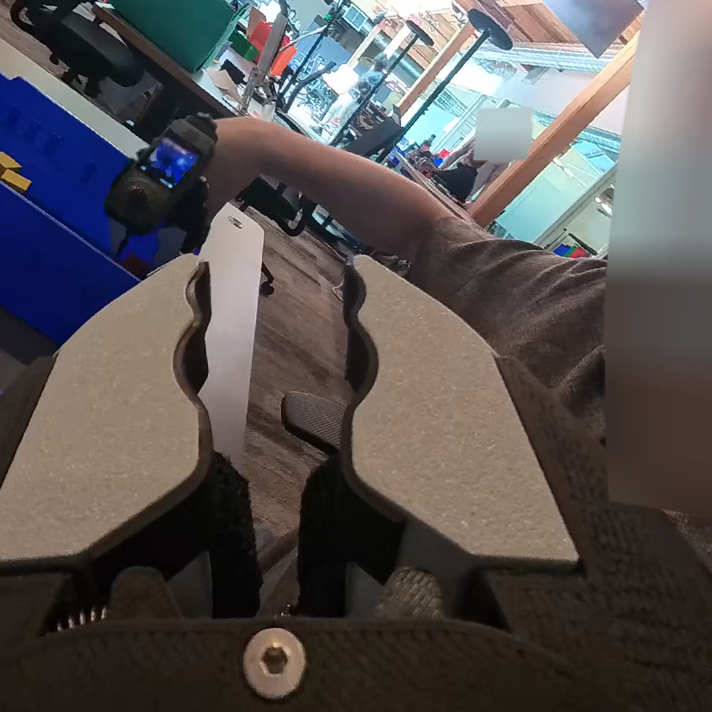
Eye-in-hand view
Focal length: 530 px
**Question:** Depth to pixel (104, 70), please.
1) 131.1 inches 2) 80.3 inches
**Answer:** 2)

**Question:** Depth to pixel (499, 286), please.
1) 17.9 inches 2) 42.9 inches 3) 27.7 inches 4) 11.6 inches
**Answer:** 1)

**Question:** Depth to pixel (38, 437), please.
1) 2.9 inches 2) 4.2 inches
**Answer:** 1)

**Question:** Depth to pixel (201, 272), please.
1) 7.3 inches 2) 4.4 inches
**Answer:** 2)

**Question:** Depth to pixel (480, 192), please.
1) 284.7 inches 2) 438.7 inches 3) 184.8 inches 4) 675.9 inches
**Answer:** 3)

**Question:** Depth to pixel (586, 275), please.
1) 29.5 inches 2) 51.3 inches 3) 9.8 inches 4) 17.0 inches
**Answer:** 4)

